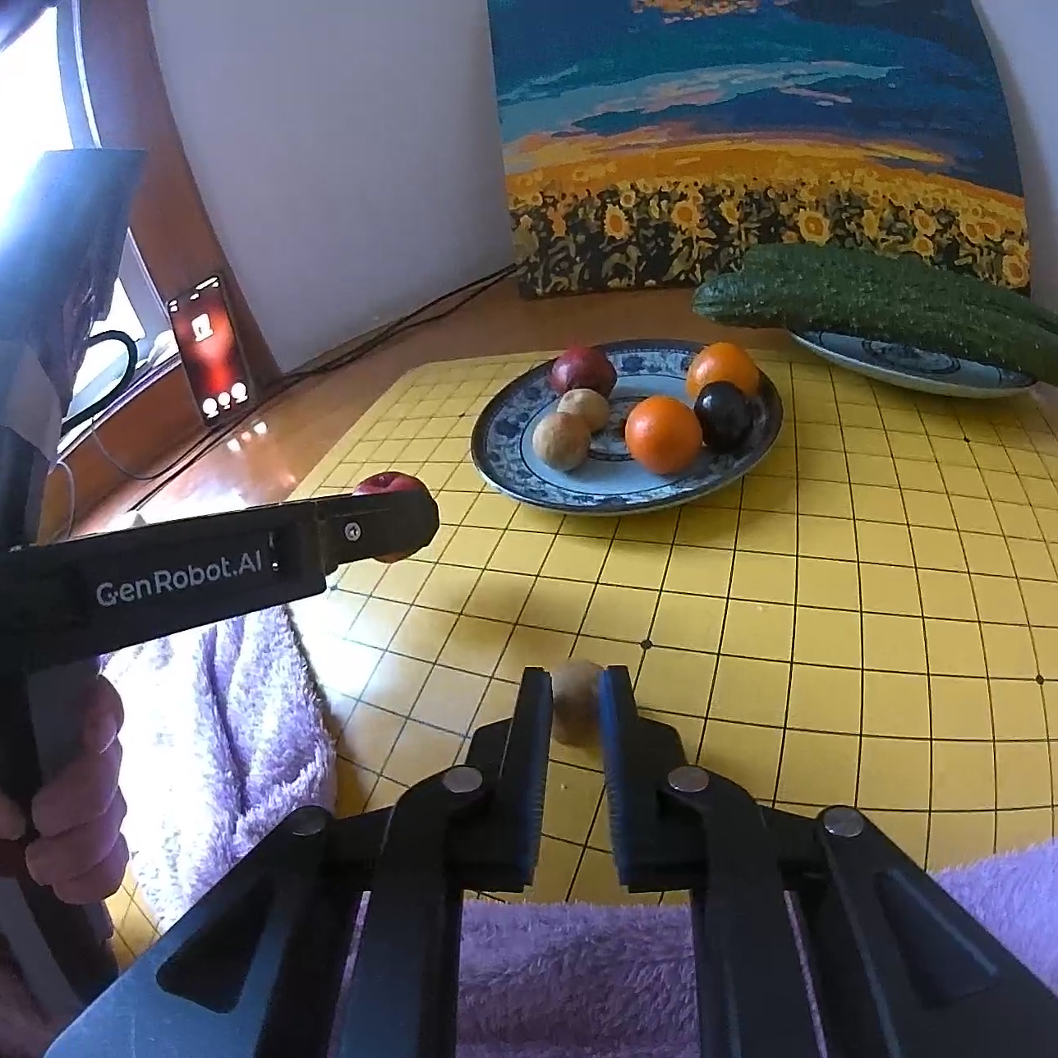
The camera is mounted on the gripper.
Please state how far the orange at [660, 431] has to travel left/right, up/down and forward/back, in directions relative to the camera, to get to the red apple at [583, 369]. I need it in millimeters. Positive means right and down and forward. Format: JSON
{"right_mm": -29, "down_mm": -43, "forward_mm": 47}
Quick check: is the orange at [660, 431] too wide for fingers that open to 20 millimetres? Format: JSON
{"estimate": true}
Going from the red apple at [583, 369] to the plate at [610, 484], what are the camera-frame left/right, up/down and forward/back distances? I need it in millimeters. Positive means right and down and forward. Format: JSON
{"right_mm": 11, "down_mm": 61, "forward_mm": -26}
